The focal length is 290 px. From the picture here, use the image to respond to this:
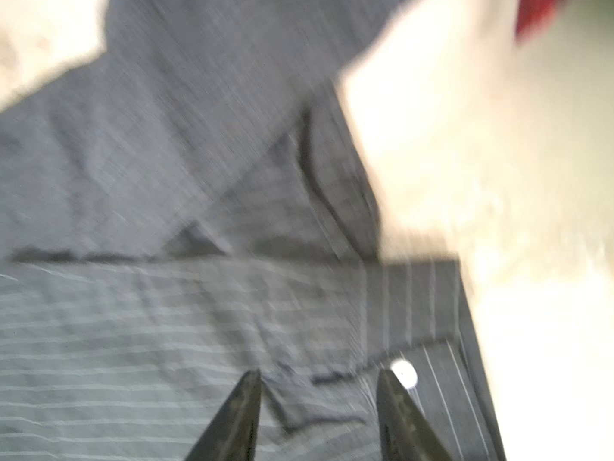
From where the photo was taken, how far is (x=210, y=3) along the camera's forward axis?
188 millimetres

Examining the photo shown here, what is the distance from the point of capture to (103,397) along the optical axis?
207 millimetres

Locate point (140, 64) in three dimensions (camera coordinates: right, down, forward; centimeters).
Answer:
(-10.6, -10.0, 18.9)

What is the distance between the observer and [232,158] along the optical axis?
7.13 inches

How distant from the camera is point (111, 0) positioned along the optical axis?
19.2 centimetres

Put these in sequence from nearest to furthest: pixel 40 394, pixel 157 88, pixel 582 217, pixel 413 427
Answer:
pixel 413 427 < pixel 582 217 < pixel 157 88 < pixel 40 394

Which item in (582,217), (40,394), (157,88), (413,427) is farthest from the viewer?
(40,394)

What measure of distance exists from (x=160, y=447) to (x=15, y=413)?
137 mm

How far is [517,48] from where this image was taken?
0.148m

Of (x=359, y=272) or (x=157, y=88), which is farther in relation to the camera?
(x=157, y=88)

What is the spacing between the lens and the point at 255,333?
17.6 centimetres

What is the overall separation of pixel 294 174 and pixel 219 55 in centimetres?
8.5

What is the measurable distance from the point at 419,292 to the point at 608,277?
8.7 centimetres

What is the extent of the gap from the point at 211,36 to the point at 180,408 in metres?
0.222

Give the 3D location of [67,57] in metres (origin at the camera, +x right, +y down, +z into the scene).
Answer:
(-0.213, -0.145, 0.266)

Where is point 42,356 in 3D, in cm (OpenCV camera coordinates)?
(-19.8, 8.8, 22.8)

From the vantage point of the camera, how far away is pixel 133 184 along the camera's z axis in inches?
7.75

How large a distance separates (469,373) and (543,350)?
37 millimetres

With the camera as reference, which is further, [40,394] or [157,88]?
[40,394]

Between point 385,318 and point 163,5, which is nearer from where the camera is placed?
point 385,318

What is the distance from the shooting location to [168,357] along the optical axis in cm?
19.3

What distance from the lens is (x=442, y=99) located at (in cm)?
16.0
